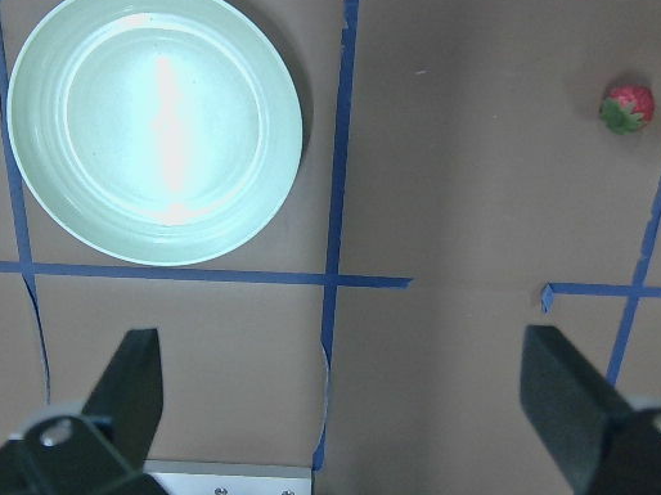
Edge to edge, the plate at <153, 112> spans 19.6 centimetres.
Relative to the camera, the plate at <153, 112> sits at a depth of 41.7 centimetres.
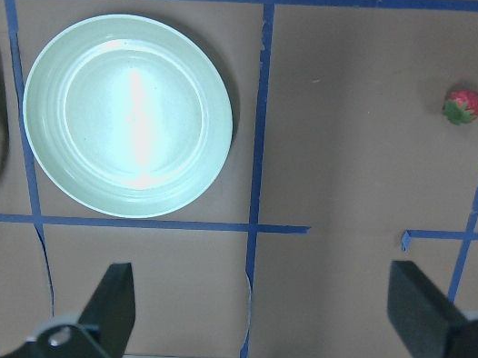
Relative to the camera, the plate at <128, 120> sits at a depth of 42.0 centimetres.
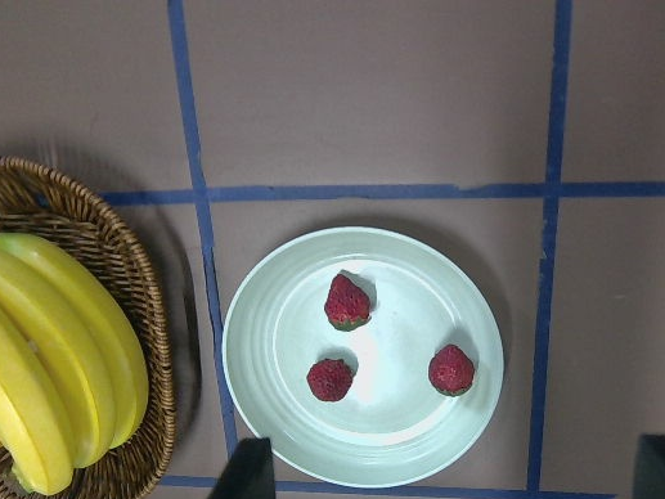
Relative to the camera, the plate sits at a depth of 45.0 centimetres.
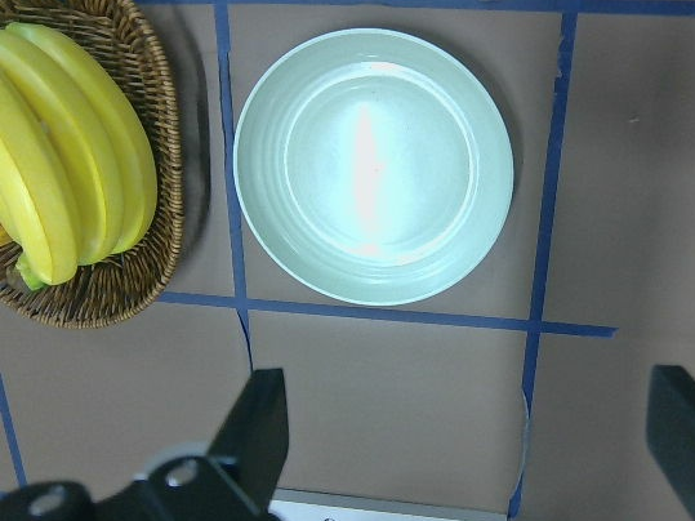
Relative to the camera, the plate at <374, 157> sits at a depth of 43.4 centimetres.
